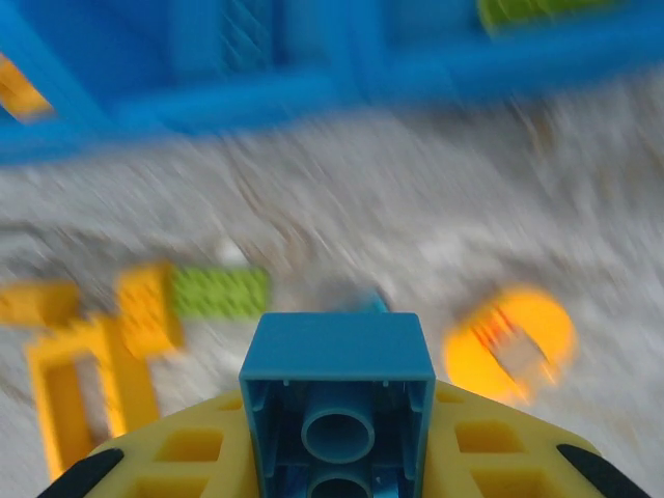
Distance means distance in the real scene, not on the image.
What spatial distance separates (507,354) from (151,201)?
0.242 meters

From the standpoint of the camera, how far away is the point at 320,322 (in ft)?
0.264

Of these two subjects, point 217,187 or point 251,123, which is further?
point 217,187

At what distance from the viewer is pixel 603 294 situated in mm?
210

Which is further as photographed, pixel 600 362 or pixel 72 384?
pixel 72 384

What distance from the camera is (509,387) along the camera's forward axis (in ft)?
0.626

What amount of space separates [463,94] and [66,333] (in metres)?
0.276

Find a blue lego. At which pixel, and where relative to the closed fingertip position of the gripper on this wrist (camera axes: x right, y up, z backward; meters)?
(337, 358), offset (0.000, 0.017, 0.024)

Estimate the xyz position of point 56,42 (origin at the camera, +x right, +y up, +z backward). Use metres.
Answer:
(-0.132, 0.099, -0.192)

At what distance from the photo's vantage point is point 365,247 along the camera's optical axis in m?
0.242

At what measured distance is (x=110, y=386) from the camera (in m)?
0.246

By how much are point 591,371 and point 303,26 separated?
0.853 ft

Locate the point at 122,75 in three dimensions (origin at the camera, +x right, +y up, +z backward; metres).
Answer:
(-0.121, 0.101, -0.232)

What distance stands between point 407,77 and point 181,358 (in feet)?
0.725

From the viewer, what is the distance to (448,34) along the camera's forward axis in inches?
9.12

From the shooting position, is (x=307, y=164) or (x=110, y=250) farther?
(x=110, y=250)

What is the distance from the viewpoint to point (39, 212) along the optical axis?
12.01 inches

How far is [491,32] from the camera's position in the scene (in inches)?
8.12
